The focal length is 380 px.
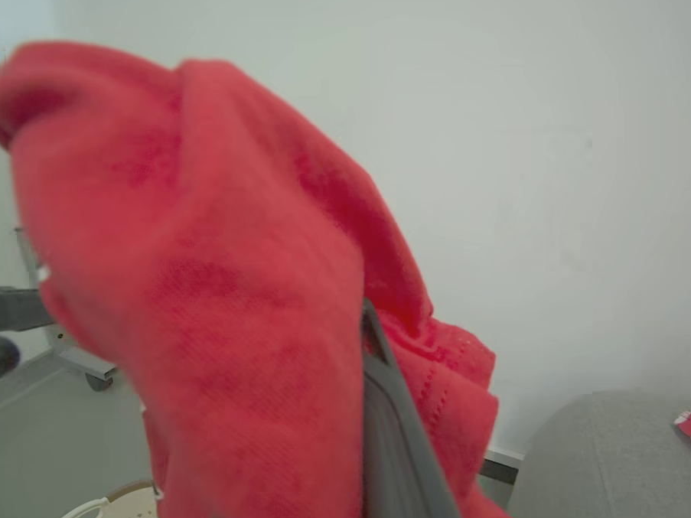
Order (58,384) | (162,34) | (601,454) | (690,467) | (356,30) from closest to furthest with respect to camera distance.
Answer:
1. (690,467)
2. (601,454)
3. (356,30)
4. (162,34)
5. (58,384)

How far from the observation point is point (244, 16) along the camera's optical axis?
59.8 cm

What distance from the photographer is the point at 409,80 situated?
0.531m

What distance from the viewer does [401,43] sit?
1.712 feet

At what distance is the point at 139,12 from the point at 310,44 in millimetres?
353

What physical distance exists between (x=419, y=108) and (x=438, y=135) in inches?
1.80

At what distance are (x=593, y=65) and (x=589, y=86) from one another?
0.90 inches

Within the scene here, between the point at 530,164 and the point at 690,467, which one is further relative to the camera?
the point at 530,164

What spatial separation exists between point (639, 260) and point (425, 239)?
0.288m

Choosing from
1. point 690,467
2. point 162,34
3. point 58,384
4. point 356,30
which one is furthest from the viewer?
point 58,384

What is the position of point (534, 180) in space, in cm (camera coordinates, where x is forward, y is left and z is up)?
(50.4, -25.5, 10.6)

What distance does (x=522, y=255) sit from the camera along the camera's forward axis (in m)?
0.538

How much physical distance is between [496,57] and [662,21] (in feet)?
0.588

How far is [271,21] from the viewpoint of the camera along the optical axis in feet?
1.917

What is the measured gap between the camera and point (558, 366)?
562 mm

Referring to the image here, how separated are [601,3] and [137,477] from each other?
993 millimetres

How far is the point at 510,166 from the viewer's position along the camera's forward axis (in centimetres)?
51.1

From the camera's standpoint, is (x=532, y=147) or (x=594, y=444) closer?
(x=594, y=444)

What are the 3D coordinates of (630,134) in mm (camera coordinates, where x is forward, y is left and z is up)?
(447, -346, 153)

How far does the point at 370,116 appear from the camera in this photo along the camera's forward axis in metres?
0.567

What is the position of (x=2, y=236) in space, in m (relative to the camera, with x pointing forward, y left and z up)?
(0.736, 0.703, 0.048)

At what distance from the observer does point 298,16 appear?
1.856ft

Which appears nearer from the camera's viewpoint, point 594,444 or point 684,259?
point 594,444
